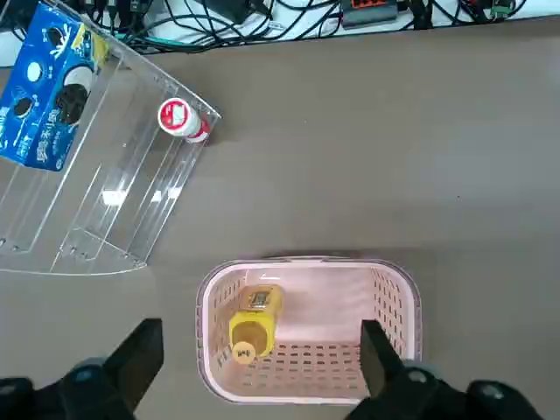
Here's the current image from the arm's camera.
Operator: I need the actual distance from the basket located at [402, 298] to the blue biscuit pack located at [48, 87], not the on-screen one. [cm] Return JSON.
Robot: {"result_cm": 50.4}
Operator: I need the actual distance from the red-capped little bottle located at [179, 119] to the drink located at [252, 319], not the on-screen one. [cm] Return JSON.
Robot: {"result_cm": 31.0}
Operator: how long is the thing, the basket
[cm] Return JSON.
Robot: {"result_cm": 29.9}
